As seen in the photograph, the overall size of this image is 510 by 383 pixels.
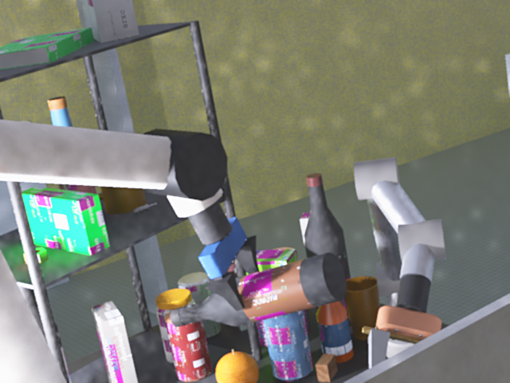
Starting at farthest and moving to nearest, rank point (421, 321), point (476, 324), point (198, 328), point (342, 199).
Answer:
point (342, 199), point (198, 328), point (421, 321), point (476, 324)

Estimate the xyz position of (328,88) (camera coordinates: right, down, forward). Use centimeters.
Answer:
(38.7, -54.2, 529.8)

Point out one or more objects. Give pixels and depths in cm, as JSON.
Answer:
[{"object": "can", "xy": [189, 350], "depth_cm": 180.5}, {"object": "jar", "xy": [288, 346], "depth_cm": 174.7}]

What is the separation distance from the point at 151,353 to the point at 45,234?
408 mm

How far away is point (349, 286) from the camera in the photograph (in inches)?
74.84

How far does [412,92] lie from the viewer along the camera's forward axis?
556.5 cm

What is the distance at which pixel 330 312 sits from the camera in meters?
1.79

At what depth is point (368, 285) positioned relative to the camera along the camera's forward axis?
6.235 feet

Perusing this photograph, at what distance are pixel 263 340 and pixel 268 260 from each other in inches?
6.52

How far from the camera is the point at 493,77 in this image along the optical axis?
5.83 m

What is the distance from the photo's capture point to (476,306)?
3674mm

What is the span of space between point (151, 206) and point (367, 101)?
3750 millimetres

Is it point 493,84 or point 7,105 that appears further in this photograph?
point 493,84

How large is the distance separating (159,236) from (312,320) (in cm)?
302.1

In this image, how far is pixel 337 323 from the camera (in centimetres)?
178.8

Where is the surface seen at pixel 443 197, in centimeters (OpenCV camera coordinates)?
(92.1, 2.9, 493.3)

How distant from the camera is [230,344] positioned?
6.446 feet

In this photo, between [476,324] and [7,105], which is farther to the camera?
[7,105]
